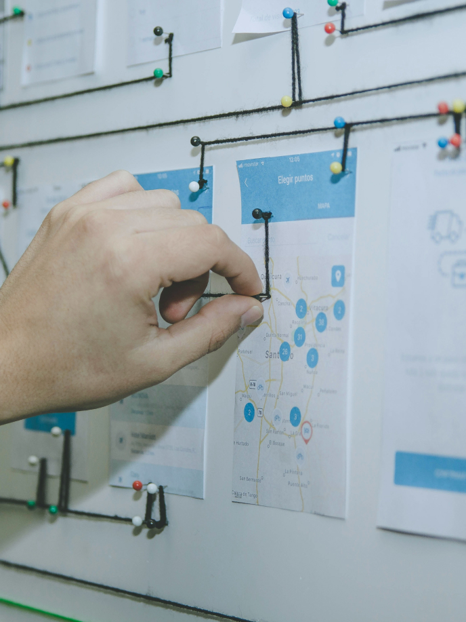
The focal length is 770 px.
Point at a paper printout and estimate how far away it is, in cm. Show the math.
Pixel: (297, 336)
Opposite edges: (289, 507), (303, 154)
Size in the image = sqrt((303 - 289)**2 + (507 - 154)**2) = 353 px
Actual size ~ 19.0 cm
Depth = focal length * actual size / size in the image = 770 * 19.0 / 353 = 41.4 cm
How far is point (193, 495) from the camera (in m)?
0.445
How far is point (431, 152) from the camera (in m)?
0.386
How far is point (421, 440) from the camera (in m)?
0.383
